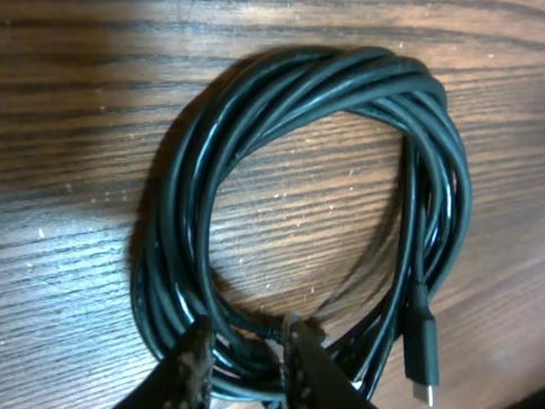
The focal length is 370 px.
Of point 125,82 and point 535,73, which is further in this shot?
point 535,73

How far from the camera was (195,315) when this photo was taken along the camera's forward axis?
11.0 centimetres

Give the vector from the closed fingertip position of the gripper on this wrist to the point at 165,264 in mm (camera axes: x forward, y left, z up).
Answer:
(8, 25, 17)

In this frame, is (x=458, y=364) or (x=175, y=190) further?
(x=458, y=364)

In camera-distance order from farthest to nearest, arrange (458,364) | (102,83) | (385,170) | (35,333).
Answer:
(458,364), (385,170), (35,333), (102,83)

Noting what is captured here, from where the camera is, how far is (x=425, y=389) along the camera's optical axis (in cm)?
13.3

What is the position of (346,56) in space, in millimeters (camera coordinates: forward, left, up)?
(94, -19, 37)

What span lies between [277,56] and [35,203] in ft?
0.229

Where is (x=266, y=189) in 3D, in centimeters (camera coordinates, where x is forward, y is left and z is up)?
(11.5, 0.2, 0.5)

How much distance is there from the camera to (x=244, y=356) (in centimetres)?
12.9

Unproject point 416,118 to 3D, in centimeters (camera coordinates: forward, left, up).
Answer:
(11.1, -4.2, 2.5)

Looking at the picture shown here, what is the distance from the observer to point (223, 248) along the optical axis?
11.9 cm

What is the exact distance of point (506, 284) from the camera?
0.738 ft

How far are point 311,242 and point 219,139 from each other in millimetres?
60

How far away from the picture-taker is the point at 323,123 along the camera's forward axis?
0.368 ft

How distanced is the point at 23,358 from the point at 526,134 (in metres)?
0.204

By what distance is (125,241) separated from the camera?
102mm

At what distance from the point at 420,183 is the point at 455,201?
1.4cm

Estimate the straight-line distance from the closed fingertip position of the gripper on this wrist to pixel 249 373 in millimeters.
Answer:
44

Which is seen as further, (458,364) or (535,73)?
(458,364)

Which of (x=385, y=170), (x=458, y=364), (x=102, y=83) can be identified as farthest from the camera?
(x=458, y=364)

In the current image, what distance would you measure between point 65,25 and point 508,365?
1.187 ft

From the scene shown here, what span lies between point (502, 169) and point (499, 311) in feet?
0.395

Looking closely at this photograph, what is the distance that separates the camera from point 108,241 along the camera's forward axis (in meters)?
0.100

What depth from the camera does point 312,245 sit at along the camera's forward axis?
0.136 meters

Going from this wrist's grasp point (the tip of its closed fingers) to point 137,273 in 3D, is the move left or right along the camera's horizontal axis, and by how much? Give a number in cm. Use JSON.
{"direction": "left", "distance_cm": 3.3}

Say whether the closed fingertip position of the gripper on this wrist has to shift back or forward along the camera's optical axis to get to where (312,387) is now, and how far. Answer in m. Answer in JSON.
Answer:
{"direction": "back", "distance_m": 0.034}
